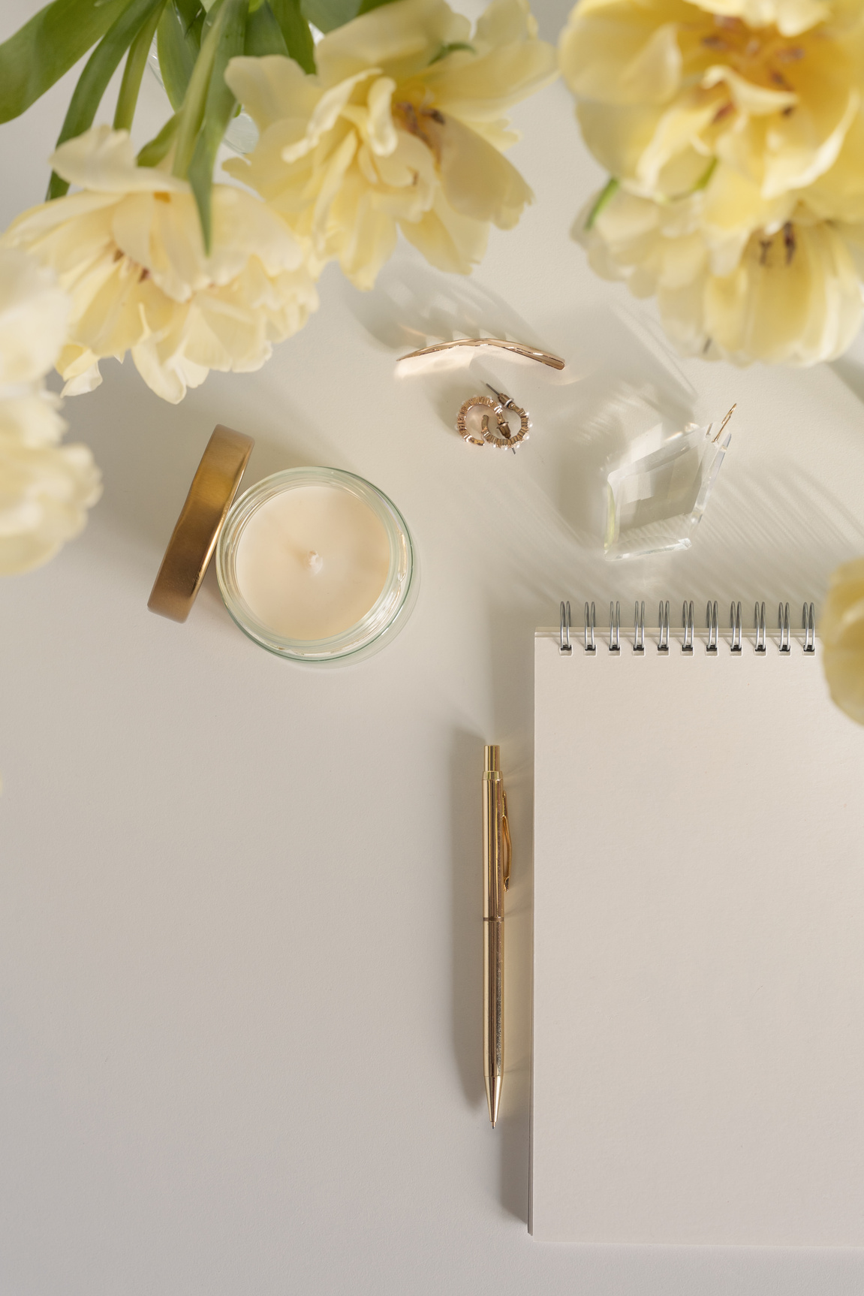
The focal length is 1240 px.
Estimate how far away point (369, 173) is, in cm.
24.2
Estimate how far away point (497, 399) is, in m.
0.44
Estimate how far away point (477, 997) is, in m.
0.45
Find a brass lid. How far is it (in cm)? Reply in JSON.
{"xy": [200, 522], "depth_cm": 42.2}
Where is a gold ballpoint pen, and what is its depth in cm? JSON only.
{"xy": [494, 923], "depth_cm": 43.9}
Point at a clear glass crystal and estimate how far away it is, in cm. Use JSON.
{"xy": [662, 489], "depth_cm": 43.2}
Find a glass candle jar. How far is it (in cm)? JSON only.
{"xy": [317, 564], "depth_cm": 43.5}
